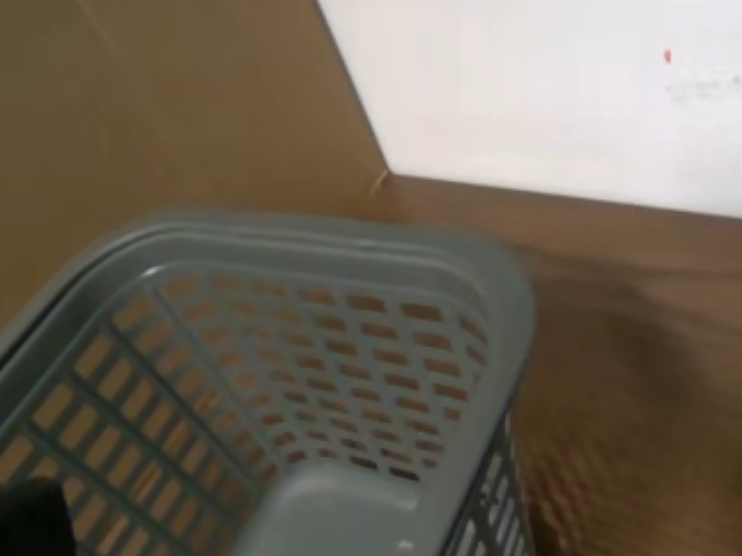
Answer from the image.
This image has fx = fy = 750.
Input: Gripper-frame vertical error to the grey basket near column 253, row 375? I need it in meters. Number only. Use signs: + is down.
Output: 0.232
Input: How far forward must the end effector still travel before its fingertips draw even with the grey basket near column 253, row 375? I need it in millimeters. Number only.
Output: 363
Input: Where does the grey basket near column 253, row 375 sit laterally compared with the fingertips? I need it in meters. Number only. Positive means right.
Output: -0.116
